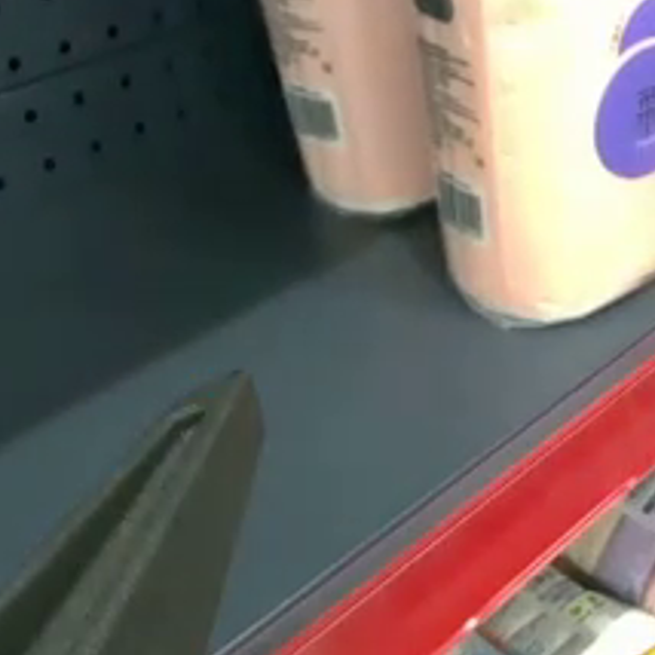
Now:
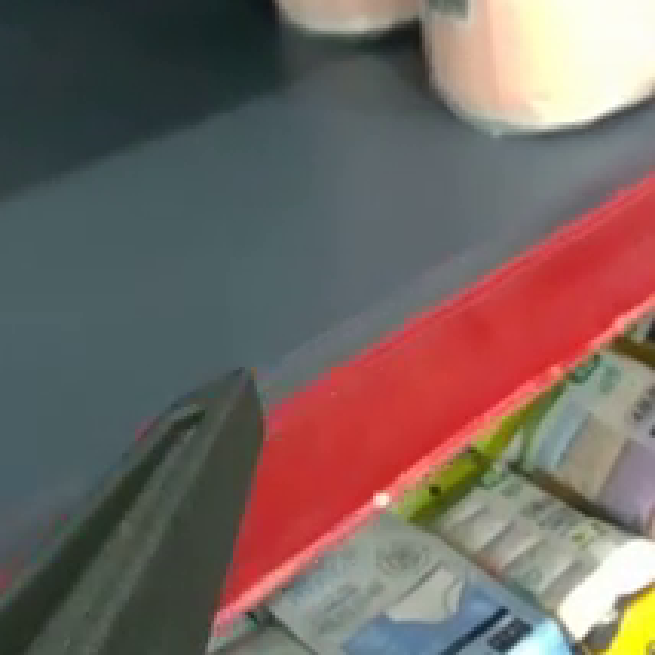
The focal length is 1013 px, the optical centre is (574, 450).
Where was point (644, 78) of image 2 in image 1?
[635, 273]
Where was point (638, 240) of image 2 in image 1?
[628, 425]
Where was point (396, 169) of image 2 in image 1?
[420, 365]
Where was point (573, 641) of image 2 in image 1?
out of view
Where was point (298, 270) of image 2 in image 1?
[341, 473]
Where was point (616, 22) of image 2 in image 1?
[609, 239]
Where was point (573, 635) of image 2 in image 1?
out of view
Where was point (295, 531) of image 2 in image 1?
out of view
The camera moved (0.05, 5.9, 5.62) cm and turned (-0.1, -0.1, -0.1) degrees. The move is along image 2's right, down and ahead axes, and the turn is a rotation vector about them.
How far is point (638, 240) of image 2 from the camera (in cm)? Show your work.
Same point in image 1: (628, 425)
Lens distortion: small
Corrected for the turn = (628, 425) rotated by (0.1, 0.1, 0.1) degrees = (630, 423)
Parallax in y = 423 - 240 = 183 px
Pixels from centre = 423 - 450 = -27 px
Depth = (focal length · move down - pixels from centre · move ahead) / parallax = (1013 · 5.9 - (-27) · 5.62) / 183 = (5976.7 - (-151.74)) / 183 = 6128.44 / 183 = 33.5 cm
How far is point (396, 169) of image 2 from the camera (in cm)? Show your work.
Same point in image 1: (420, 365)
Lens distortion: small
Corrected for the turn = (420, 365) rotated by (0.1, 0.1, 0.1) degrees = (422, 363)
Parallax in y = 363 - 169 = 194 px
Pixels from centre = 363 - 450 = -87 px
Depth = (focal length · move down - pixels from centre · move ahead) / parallax = (1013 · 5.9 - (-87) · 5.62) / 194 = (5976.7 - (-488.94)) / 194 = 6465.64 / 194 = 33.3 cm
